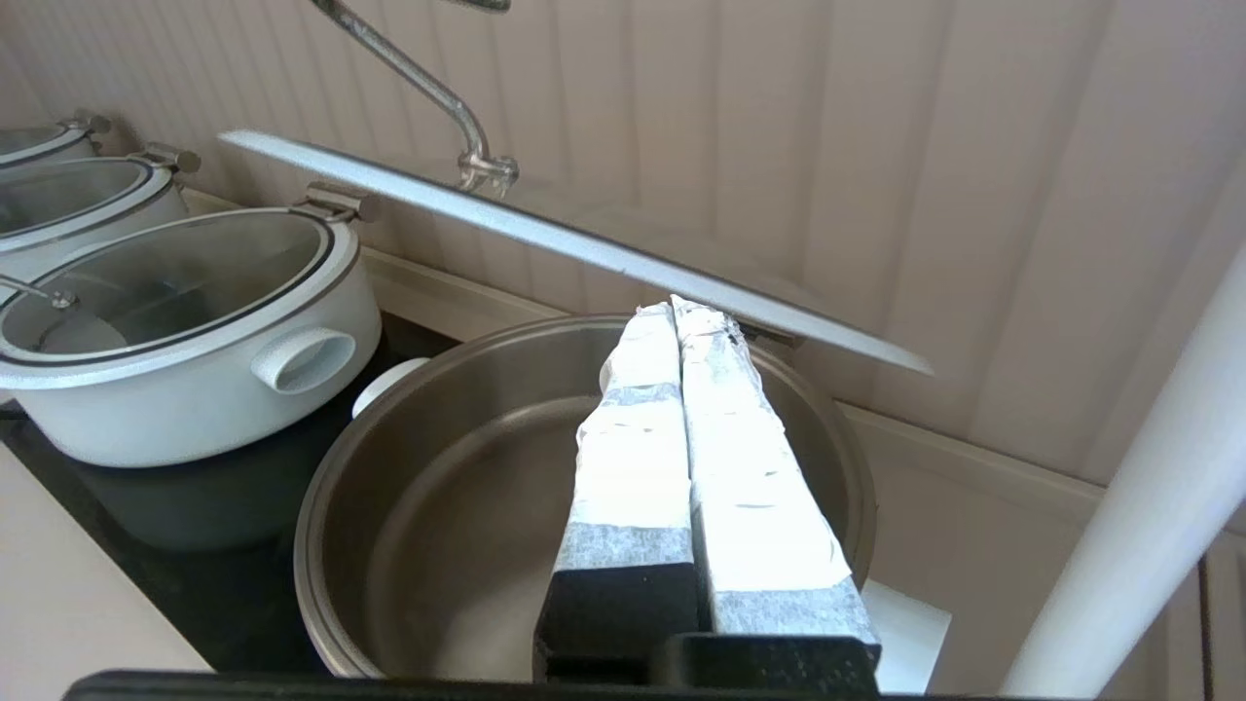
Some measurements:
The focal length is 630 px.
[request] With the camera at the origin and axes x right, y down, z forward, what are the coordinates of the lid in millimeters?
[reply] (-470, -79, 683)
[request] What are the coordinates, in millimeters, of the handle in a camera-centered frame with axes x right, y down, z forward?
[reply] (-282, 4, 549)
